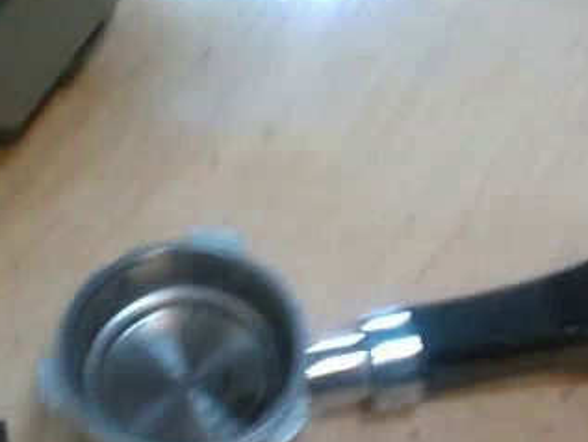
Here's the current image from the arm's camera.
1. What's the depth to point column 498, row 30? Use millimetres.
410 millimetres.
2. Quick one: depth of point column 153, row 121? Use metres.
0.361 metres.
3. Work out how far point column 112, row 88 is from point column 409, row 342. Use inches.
5.5 inches.
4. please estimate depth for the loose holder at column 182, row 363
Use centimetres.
28.1 centimetres.
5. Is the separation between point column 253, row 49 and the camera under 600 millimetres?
Yes.
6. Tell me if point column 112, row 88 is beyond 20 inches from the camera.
No.
